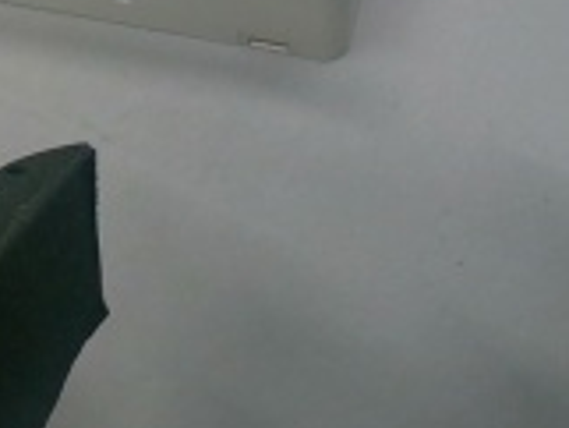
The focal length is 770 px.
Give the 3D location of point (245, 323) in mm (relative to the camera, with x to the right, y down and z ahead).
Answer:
(-6, 17, 122)

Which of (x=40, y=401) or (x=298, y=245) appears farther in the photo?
(x=298, y=245)

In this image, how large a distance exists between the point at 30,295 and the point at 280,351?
52mm

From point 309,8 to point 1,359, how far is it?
0.277 ft

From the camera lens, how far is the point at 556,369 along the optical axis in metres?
0.118

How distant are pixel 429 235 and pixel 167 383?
0.048 meters

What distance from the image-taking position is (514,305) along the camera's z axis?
0.123 metres

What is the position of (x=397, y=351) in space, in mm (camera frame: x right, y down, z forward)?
(17, 21, 120)

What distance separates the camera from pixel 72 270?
86 mm

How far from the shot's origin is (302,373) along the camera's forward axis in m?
0.119

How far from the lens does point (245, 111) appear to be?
13.9 cm

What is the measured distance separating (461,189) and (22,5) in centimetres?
9.1

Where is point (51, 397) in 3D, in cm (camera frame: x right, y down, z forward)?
(-2.4, 1.9, 8.2)

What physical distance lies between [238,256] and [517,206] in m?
0.048

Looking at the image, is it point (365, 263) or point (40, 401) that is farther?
point (365, 263)

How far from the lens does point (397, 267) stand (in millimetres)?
126

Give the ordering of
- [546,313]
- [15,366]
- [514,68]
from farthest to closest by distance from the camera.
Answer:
[514,68]
[546,313]
[15,366]

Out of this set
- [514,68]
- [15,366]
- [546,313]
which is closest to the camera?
[15,366]

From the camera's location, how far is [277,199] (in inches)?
5.18

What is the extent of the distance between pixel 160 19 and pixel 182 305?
0.183ft

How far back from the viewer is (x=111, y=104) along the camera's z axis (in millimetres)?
140

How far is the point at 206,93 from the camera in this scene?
141mm

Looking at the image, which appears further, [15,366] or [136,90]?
[136,90]
